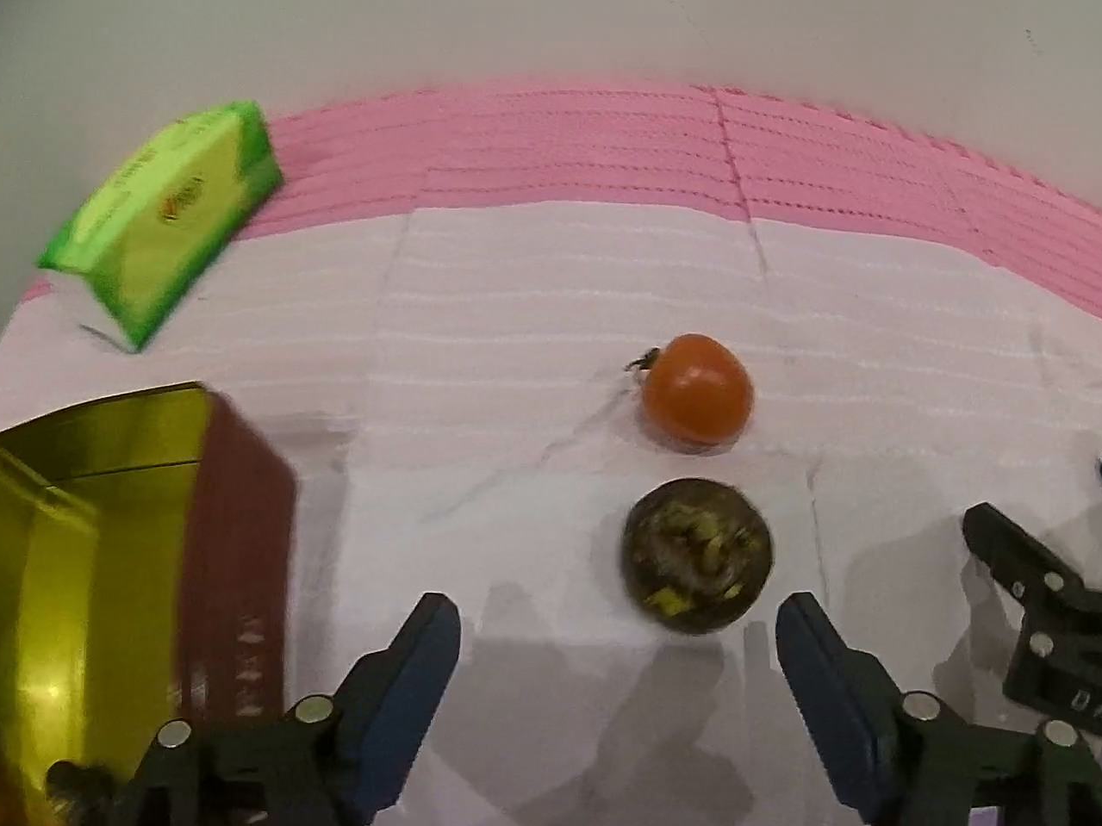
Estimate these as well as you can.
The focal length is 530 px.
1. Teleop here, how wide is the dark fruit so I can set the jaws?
My estimate is 4.1 cm.
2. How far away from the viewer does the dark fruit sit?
Approximately 13.1 cm.
